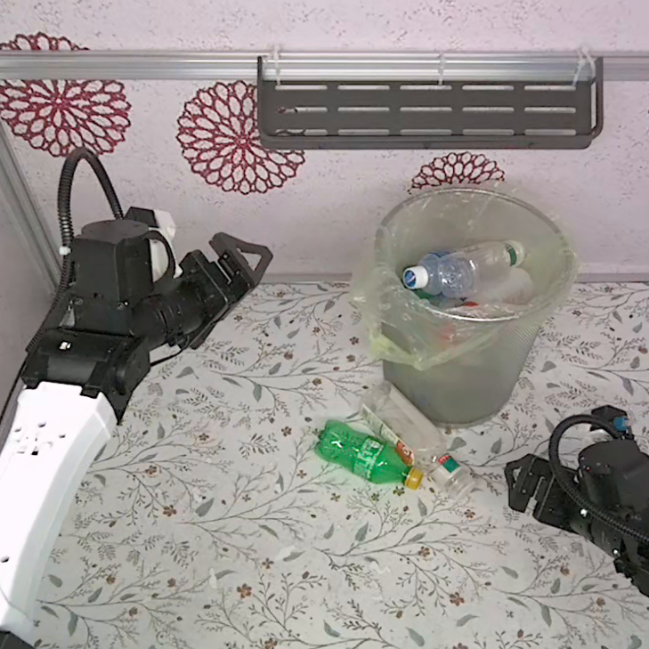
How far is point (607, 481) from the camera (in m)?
0.624
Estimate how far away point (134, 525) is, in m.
0.931
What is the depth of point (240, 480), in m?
0.977
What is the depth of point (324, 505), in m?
0.952
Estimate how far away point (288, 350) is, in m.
1.135
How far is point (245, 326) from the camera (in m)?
1.169
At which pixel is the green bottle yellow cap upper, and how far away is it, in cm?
(377, 459), 93.1 cm
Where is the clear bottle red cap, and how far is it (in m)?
(507, 288), 0.937 m
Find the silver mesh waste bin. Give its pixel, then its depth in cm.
(470, 363), 95.6 cm
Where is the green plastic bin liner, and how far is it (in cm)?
(406, 325), 85.8 cm
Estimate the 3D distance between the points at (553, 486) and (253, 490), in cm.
43.7
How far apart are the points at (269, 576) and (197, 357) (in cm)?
40.1
